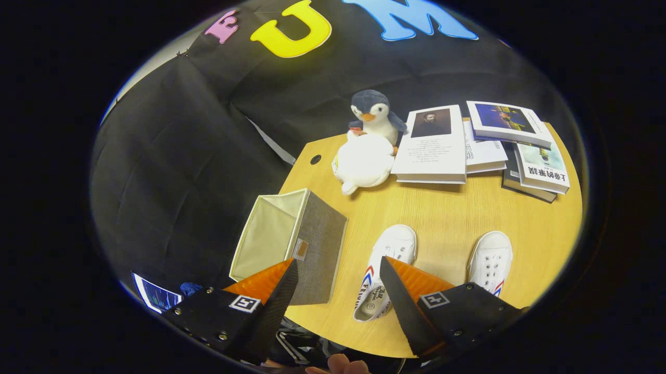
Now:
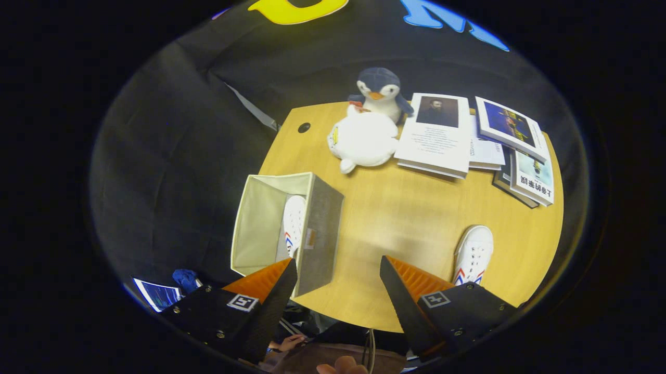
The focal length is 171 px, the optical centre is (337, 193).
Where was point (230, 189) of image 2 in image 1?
hidden
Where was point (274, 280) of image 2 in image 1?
on the gripper
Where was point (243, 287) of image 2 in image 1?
on the gripper
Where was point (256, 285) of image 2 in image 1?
on the gripper
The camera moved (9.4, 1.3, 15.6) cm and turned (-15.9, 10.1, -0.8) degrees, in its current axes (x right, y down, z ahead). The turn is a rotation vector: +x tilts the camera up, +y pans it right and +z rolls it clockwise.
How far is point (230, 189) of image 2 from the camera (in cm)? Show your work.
In image 1: hidden, so can't triangulate
Depth by eye ~ 80.7 cm
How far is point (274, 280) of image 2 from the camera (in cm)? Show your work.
In image 1: it moves with the camera, so can't triangulate
Depth by eye ~ 9.9 cm
